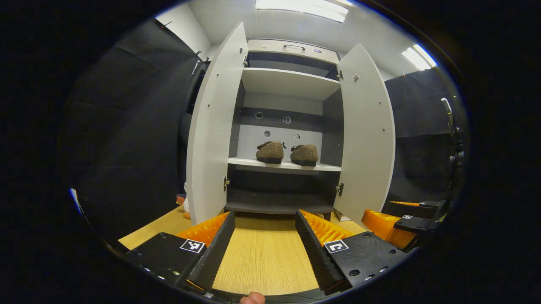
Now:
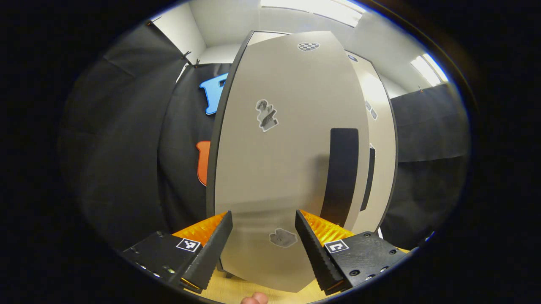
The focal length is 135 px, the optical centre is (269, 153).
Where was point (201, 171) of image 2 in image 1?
hidden
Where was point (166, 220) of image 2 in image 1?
[178, 183]
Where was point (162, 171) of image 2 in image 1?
[180, 141]
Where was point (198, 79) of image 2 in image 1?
hidden
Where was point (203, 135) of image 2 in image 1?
hidden
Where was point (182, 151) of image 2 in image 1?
hidden
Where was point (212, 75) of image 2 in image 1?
hidden
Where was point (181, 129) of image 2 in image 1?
hidden
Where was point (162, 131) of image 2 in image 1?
[181, 111]
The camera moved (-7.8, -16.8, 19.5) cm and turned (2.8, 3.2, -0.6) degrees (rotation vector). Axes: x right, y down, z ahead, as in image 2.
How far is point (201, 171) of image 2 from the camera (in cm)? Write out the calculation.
Same point in image 1: hidden, so can't triangulate
Depth by eye: about 62.9 cm
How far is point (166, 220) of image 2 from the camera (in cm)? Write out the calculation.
Same point in image 1: (178, 183)
Lens distortion: too large to triangulate
Depth by eye: about 50.3 cm
